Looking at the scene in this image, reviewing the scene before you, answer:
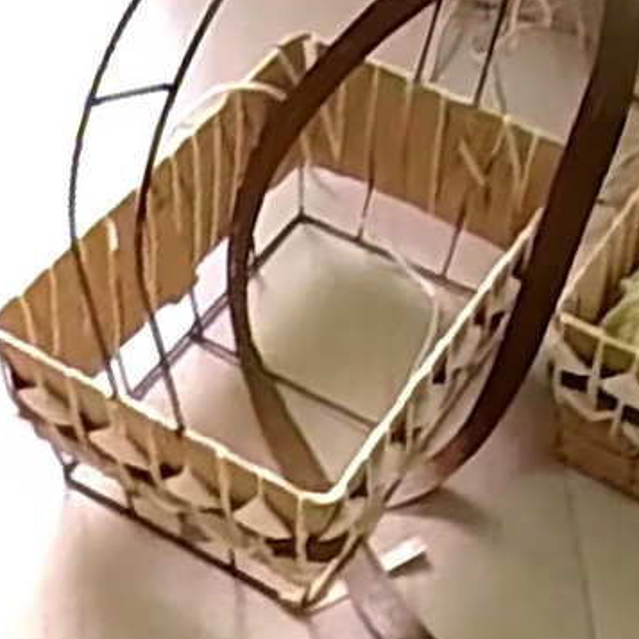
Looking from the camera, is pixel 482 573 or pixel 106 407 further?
pixel 482 573

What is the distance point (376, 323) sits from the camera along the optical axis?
1008 mm

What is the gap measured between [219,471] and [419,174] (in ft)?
1.099

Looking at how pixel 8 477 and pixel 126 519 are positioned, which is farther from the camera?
pixel 8 477

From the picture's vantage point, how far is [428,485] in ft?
2.968

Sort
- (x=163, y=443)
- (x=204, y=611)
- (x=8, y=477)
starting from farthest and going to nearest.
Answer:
(x=8, y=477) > (x=204, y=611) > (x=163, y=443)

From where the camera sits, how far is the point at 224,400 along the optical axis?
3.239 feet

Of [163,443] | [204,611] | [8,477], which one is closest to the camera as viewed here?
[163,443]

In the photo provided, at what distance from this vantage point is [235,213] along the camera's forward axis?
96.8 centimetres

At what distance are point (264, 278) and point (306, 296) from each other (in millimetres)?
40

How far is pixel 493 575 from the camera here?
873 mm

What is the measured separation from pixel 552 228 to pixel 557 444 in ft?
0.561

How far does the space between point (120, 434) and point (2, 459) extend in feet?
4.436

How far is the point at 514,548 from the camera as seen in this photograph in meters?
0.885

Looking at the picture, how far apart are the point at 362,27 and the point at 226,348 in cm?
24.1

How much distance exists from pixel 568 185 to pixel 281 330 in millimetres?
306

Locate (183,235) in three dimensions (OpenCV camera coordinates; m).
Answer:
(-0.086, -0.053, 0.887)

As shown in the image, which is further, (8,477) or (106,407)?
(8,477)

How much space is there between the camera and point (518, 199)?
96.4 cm

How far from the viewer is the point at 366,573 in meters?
0.852

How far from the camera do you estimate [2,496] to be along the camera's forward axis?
2.034 m

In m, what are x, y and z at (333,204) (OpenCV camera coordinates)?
(0.011, -0.086, 1.042)

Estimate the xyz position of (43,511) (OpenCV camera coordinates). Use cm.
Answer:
(-39.8, 27.7, 201.0)
